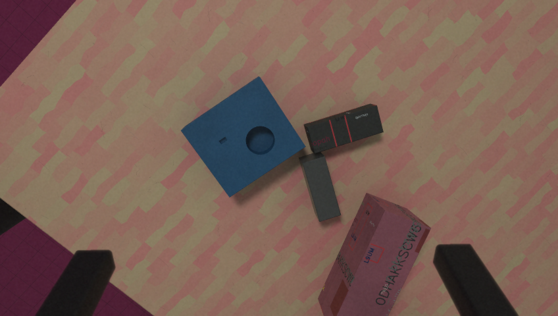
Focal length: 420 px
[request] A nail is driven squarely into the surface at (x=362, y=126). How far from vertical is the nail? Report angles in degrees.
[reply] 0
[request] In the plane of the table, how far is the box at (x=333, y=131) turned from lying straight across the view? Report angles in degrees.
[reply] 17
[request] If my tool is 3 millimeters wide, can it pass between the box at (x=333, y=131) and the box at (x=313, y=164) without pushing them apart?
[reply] yes
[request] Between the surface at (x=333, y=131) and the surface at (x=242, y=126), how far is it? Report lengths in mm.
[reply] 97
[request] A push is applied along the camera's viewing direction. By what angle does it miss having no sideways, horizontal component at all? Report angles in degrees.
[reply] 13
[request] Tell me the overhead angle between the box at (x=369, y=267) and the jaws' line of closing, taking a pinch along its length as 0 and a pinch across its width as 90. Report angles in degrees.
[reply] 67
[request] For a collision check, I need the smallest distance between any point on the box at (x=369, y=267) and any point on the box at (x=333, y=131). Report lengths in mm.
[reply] 68
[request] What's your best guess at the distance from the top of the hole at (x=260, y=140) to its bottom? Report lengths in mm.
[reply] 17
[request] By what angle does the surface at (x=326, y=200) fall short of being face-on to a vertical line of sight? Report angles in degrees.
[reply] 0
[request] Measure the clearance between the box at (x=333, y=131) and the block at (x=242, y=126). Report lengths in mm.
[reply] 8
